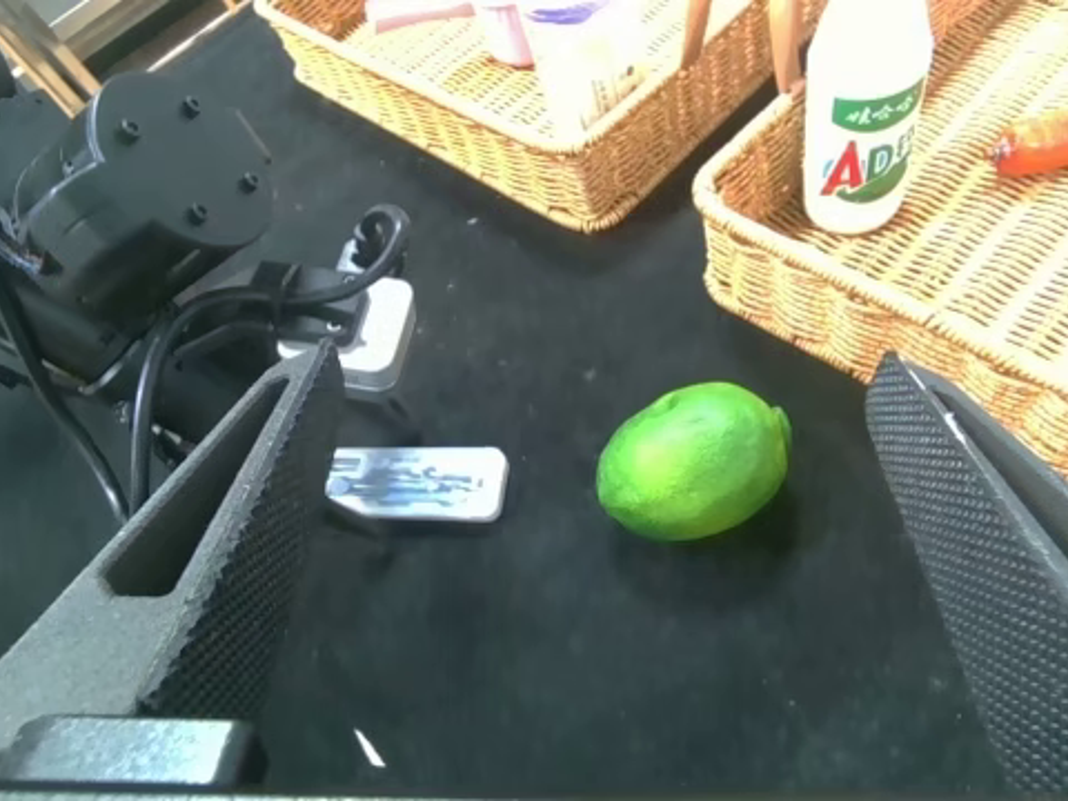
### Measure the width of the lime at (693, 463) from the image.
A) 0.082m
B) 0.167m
A

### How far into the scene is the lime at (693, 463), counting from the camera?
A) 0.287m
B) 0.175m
A

